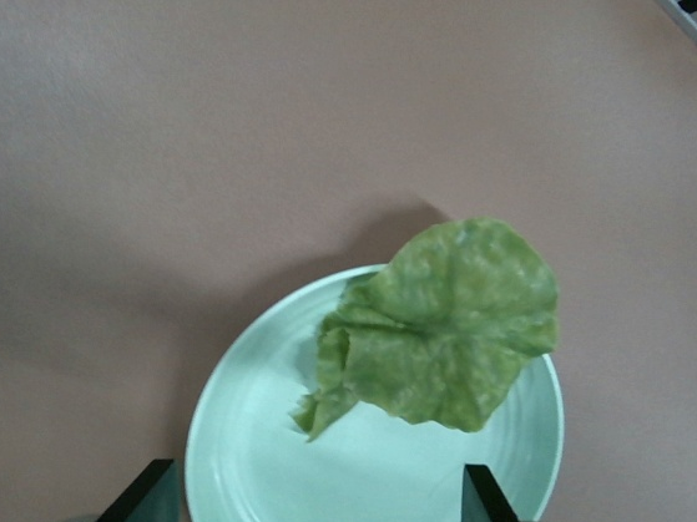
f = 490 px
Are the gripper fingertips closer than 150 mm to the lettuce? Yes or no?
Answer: Yes
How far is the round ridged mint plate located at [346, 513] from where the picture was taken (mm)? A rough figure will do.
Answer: 264
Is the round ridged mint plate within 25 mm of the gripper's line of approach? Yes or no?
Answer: No
